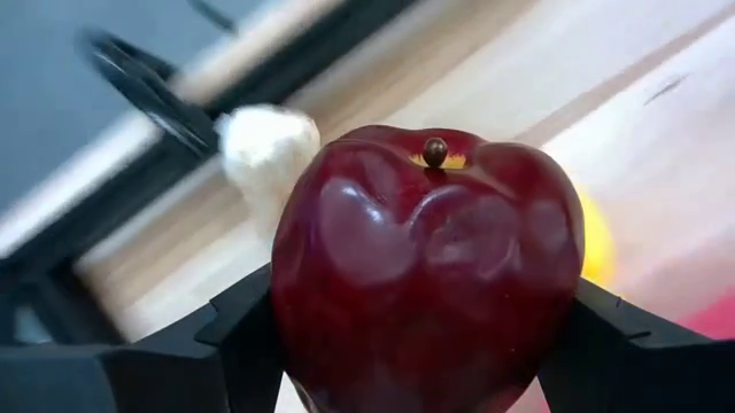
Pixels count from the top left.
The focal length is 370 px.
I'd like the distance from the camera to the glossy dark red fruit at (427, 270). Answer in meters. Format: JSON
Answer:
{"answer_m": 0.060}
Which is closest to the camera between pixel (311, 364) and pixel (329, 116)? Format: JSON
Answer:
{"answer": "pixel (311, 364)"}
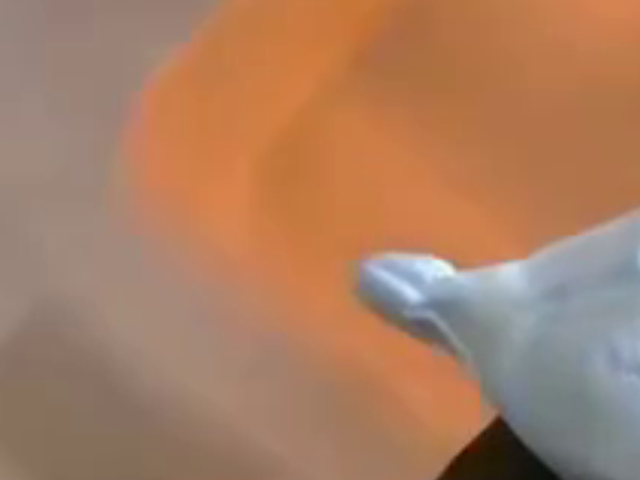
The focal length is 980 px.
I'd like the distance from the camera to pixel (243, 125). Answer in meters. Format: JSON
Answer:
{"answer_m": 0.273}
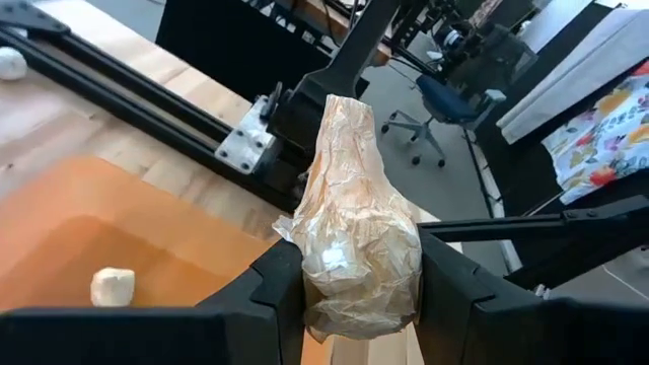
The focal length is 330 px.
I'd like the distance from the camera to pixel (621, 38). Answer in meters. Format: JSON
Answer:
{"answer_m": 2.650}
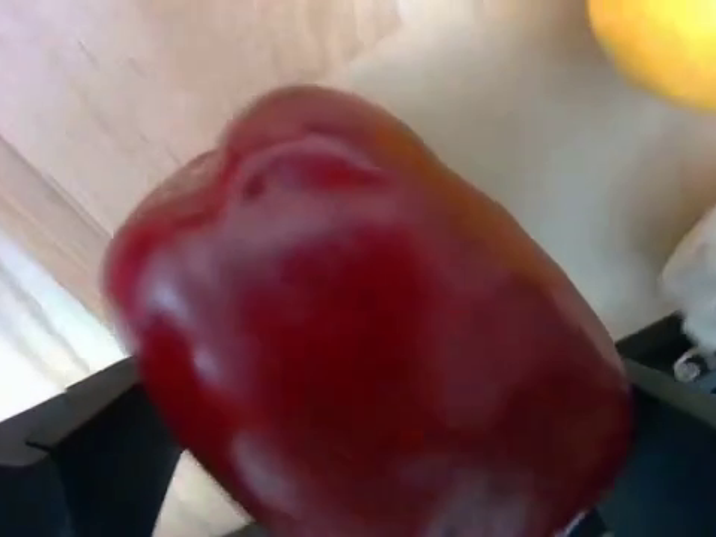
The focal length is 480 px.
I'd like the distance from the camera to pixel (334, 498). Answer in meters. Format: JSON
Answer:
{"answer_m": 0.067}
